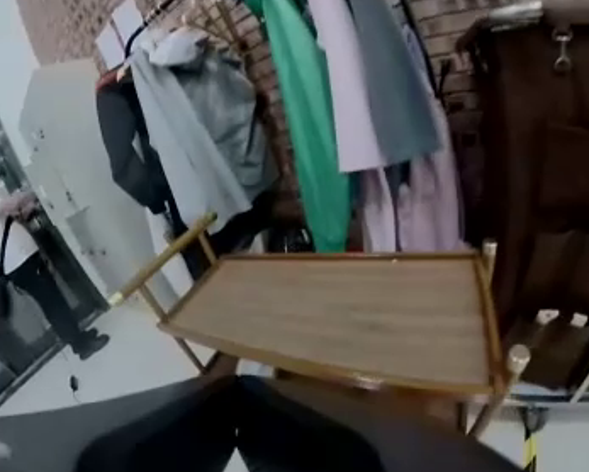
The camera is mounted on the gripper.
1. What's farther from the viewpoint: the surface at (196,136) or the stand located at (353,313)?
Farther: the surface at (196,136)
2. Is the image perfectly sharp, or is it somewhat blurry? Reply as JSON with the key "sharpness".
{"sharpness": "somewhat blurry"}
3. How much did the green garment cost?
The photo doesn't show a readable price for the green garment, so I can't tell what it cost.
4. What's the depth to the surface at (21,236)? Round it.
That's 107 cm.
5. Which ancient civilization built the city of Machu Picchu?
Machu Picchu was built by the Inca civilization.
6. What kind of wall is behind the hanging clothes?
The clothes are hanging in front of a brick wall.
